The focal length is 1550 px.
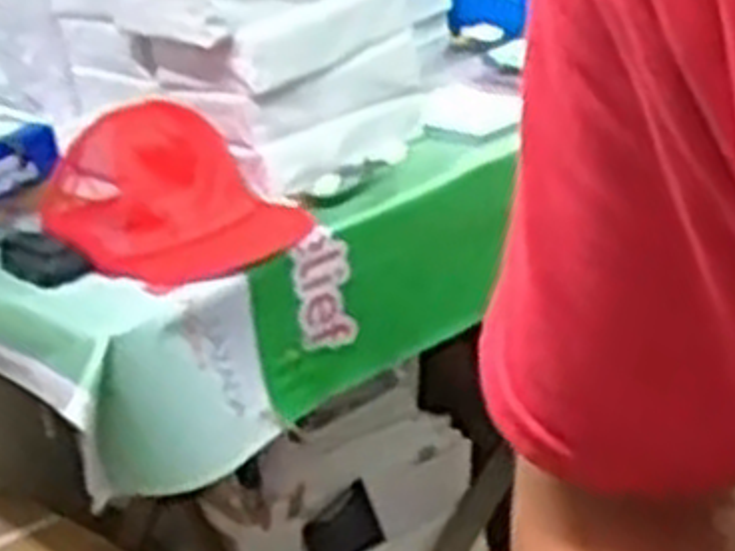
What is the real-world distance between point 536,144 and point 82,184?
116.9 centimetres

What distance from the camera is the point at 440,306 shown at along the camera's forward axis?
1556 mm

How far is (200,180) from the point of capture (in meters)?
1.409

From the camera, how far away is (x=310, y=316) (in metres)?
1.405

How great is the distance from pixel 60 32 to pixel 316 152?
0.360m

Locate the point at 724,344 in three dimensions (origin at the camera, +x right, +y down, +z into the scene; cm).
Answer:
(7.6, 1.5, 33.0)

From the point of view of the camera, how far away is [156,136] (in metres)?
1.419

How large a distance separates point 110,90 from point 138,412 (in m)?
0.512

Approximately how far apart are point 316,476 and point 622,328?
1.428 metres

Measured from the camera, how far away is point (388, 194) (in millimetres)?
1461

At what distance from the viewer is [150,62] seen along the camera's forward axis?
1.559 meters

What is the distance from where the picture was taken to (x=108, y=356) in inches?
49.45

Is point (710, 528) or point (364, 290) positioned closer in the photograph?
point (710, 528)

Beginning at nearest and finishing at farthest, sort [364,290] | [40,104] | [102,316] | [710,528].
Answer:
[710,528]
[102,316]
[364,290]
[40,104]

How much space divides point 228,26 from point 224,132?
0.113 metres

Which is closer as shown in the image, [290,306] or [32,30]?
[290,306]

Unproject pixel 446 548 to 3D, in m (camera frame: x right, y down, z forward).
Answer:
(0.094, 0.327, 1.856)

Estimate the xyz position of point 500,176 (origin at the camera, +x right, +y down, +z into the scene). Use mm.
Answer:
(135, -101, 1584)

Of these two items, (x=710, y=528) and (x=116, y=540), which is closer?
(x=710, y=528)

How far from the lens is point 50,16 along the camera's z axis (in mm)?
1645

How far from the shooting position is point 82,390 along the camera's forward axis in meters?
1.229

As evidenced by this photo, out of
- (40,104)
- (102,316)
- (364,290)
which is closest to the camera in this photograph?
(102,316)

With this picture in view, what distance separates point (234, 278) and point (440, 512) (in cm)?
61.6
